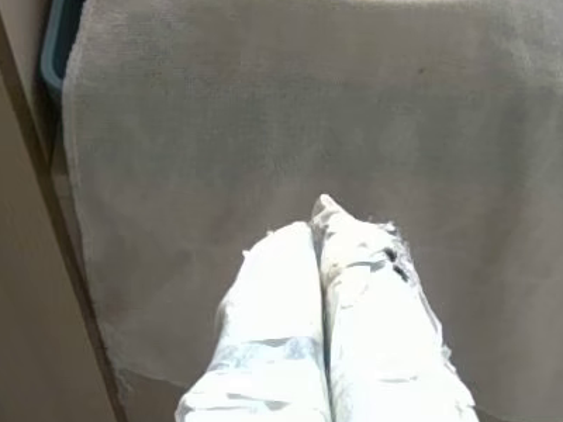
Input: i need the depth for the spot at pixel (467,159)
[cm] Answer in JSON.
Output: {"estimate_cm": 35.6}
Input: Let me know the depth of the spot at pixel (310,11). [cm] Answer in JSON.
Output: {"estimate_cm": 32.1}
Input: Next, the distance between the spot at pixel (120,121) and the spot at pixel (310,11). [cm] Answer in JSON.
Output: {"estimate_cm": 8.3}
